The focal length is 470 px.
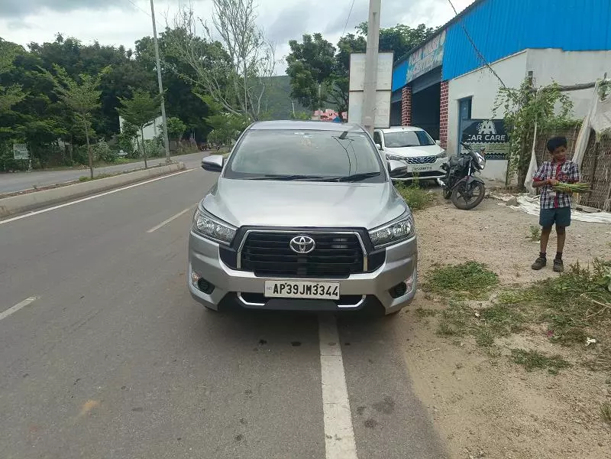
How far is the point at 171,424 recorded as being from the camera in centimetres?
272

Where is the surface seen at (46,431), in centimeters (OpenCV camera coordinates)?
(-147, 115, 265)

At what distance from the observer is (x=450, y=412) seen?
285 cm

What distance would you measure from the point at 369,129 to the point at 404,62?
50.6 feet

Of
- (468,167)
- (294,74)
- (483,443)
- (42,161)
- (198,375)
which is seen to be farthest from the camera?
(294,74)

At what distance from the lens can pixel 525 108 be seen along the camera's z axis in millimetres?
9570

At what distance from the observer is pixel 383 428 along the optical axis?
270 centimetres

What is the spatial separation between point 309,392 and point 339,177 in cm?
202

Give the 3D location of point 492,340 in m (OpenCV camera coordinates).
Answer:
(1.49, 0.88, 3.72)

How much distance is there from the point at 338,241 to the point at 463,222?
5.41 metres

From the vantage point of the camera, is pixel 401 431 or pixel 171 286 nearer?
pixel 401 431

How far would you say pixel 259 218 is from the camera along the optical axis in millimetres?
3441

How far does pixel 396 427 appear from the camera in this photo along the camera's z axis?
271 centimetres

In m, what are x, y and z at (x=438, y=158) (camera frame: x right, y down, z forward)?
(3.54, -1.88, 12.45)

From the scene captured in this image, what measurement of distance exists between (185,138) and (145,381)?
179 feet

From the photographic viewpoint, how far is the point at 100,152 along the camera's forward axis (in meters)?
32.7

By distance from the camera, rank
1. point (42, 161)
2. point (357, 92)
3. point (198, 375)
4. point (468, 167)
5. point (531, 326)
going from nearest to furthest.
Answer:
point (198, 375) < point (531, 326) < point (468, 167) < point (357, 92) < point (42, 161)

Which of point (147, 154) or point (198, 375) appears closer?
point (198, 375)

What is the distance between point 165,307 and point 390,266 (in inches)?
91.1

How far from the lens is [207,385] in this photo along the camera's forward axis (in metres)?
3.14

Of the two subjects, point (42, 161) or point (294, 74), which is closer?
point (42, 161)

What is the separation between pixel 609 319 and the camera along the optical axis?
12.8 ft

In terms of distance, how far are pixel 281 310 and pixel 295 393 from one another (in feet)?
2.06
